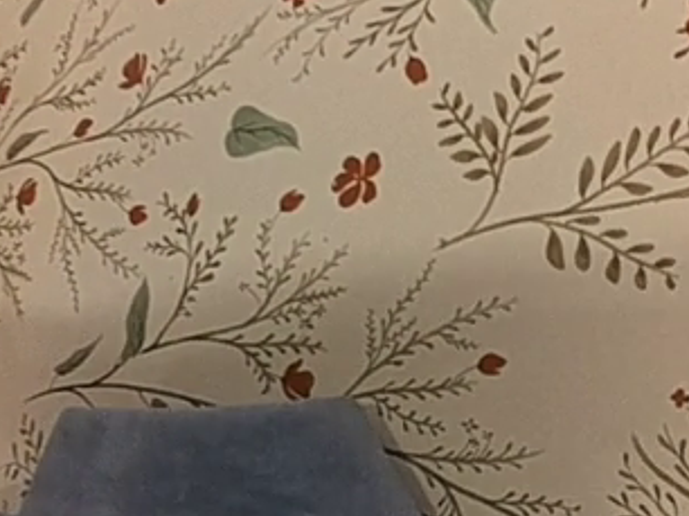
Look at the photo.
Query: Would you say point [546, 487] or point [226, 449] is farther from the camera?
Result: Point [226, 449] is further.
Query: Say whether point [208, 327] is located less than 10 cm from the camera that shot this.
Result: no
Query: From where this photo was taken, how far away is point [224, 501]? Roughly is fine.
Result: Roughly 21 cm.
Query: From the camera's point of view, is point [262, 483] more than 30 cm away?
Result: no
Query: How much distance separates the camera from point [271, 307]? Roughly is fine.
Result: Approximately 23 cm.
